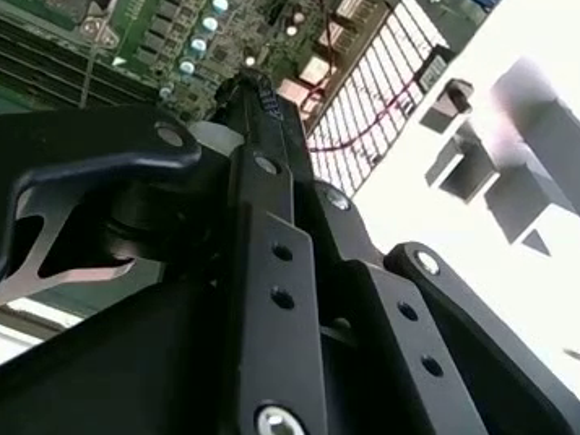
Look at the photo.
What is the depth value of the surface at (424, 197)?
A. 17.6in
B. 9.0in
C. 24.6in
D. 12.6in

A.

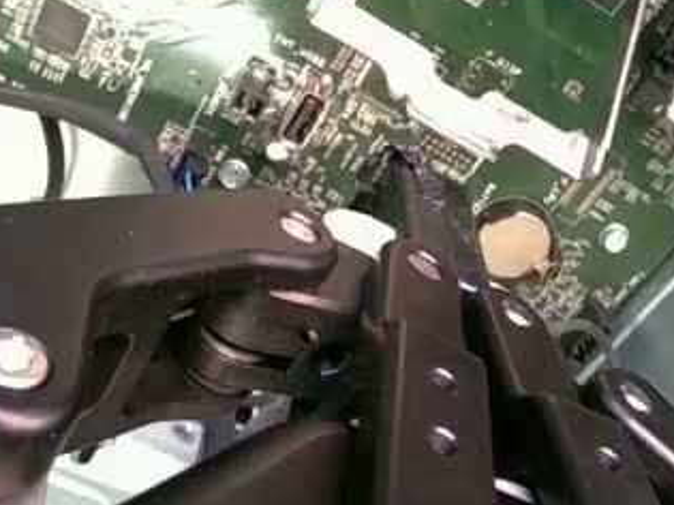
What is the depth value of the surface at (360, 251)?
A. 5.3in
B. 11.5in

A.

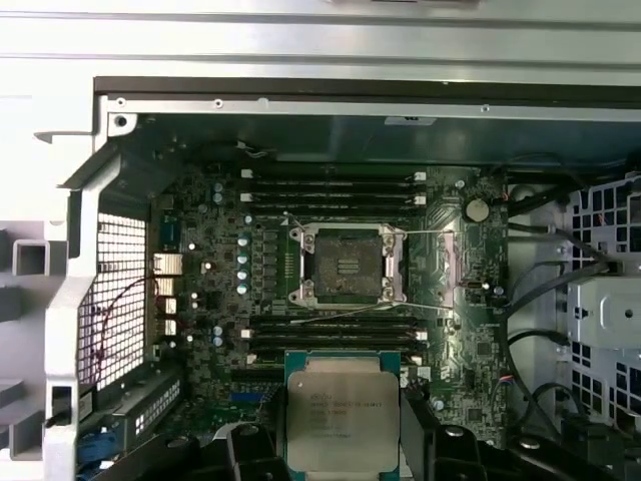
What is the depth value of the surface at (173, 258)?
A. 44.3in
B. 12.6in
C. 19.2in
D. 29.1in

B.

